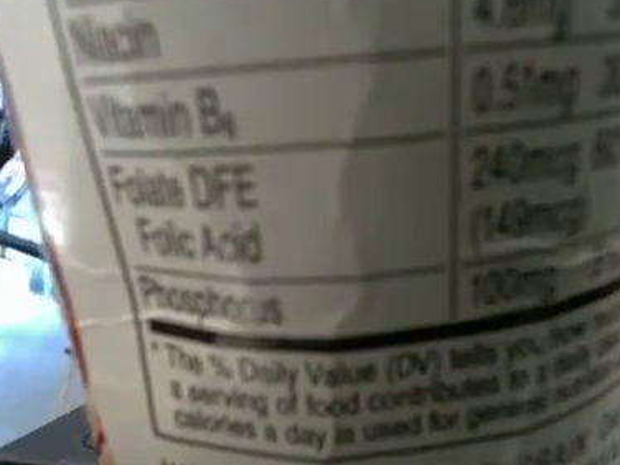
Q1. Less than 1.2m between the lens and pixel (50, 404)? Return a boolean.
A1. False

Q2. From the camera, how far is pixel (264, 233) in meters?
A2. Approximately 0.043m.

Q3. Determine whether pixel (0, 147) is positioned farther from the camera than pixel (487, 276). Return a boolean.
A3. True

